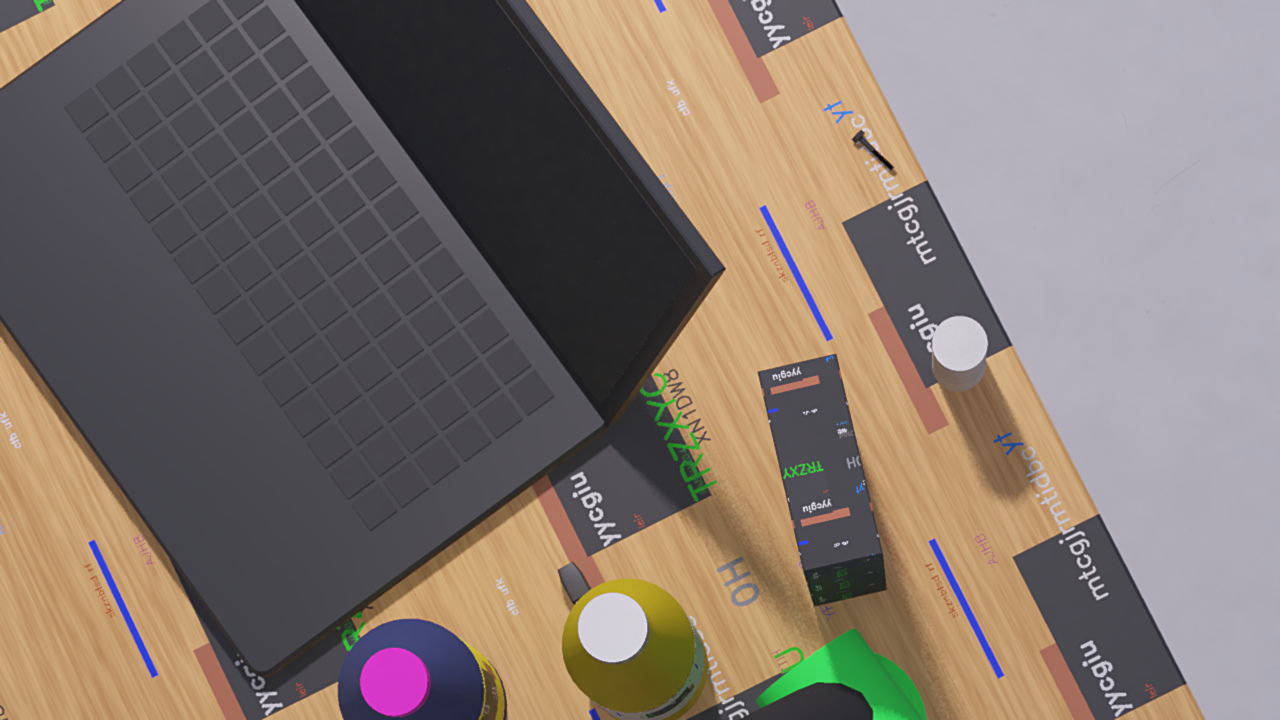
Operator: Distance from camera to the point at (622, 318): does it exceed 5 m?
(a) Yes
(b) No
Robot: (b)
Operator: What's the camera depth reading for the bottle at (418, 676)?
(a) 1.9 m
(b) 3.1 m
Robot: (a)
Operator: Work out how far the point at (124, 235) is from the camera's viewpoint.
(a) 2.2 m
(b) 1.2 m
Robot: (a)
